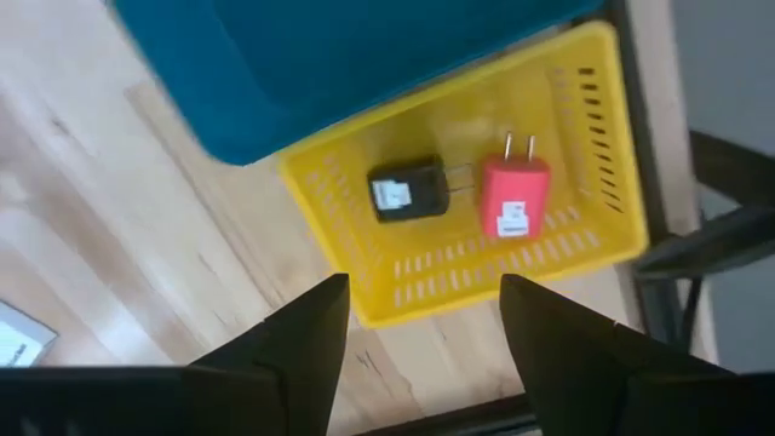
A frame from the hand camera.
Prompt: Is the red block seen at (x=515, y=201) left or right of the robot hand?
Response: right

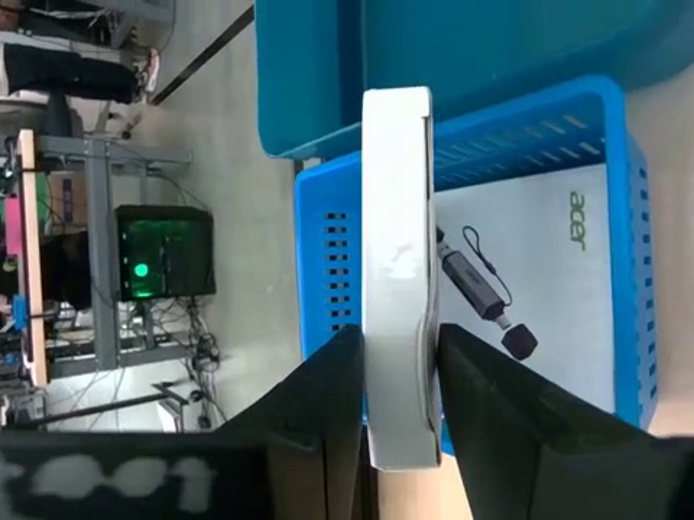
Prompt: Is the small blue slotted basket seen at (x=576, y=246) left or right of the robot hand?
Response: right

